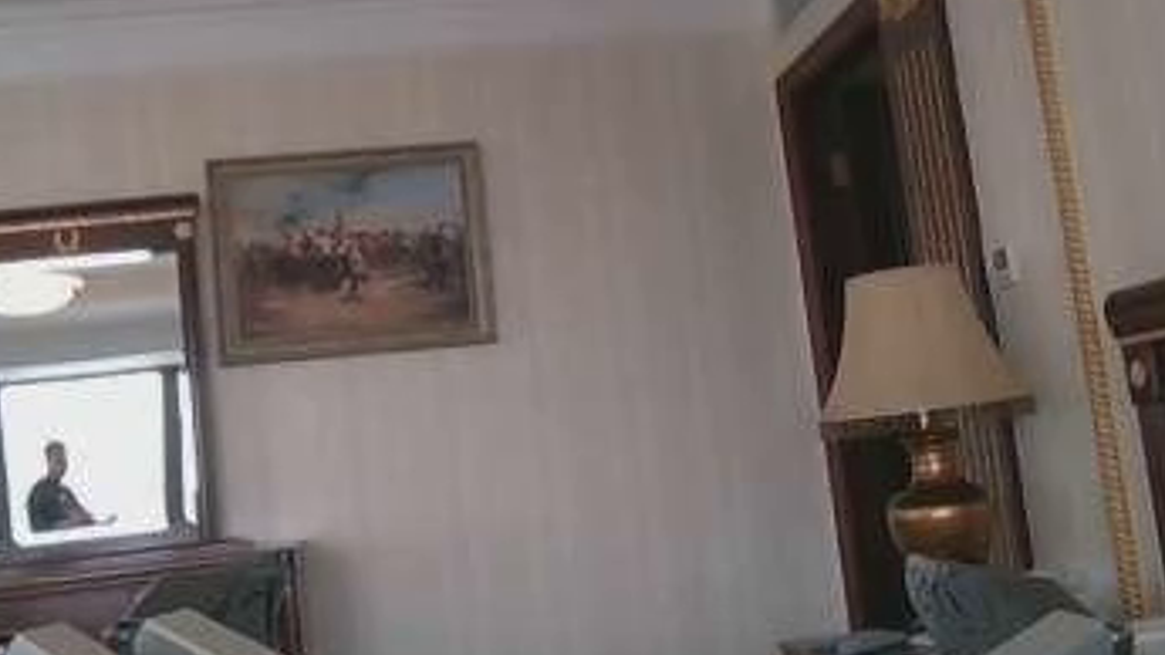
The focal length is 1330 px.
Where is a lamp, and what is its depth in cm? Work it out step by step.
Location: (923, 359)
Edges: (894, 539), (952, 268)
Apparent size = sqrt((952 - 894)**2 + (539 - 268)**2) = 277 px
True size ~ 55.3 cm
Depth = focal length * true size / apparent size = 1330 * 55.3 / 277 = 265.5 cm
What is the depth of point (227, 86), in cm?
389.8
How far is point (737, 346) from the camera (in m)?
3.956
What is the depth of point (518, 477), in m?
3.821
